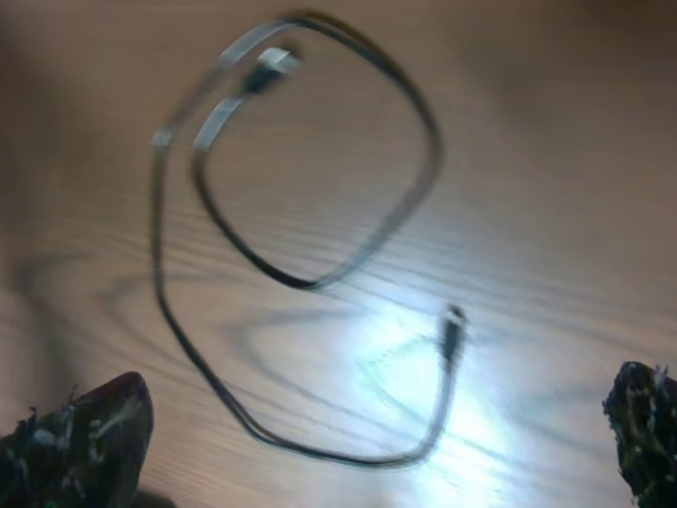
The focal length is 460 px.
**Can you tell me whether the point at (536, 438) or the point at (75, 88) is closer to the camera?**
the point at (536, 438)

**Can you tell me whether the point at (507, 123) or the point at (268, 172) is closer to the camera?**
the point at (507, 123)

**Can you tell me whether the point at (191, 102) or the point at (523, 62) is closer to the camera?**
the point at (523, 62)

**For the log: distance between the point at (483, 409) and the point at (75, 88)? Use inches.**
about 13.8 inches

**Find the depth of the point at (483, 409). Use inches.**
about 10.6 inches

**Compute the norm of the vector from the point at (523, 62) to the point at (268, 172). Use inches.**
about 6.3 inches

